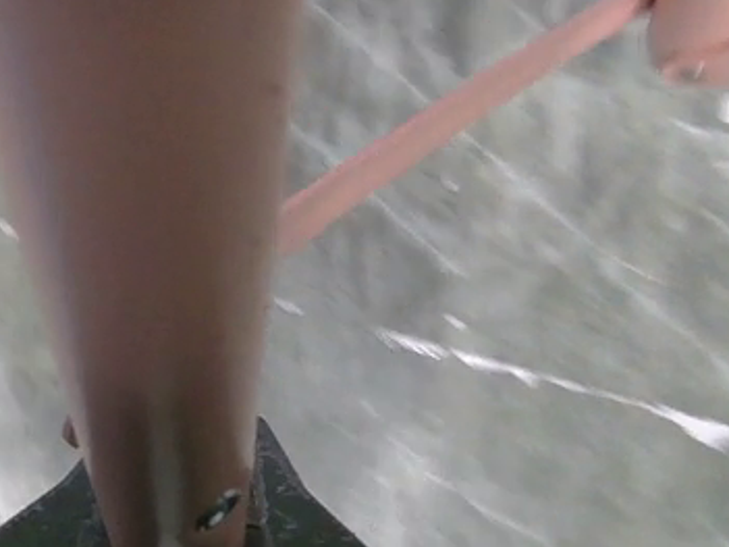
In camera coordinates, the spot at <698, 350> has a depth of 26 centimetres.
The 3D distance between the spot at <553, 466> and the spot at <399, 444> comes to 4 centimetres.
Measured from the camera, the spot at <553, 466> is 25 centimetres away.
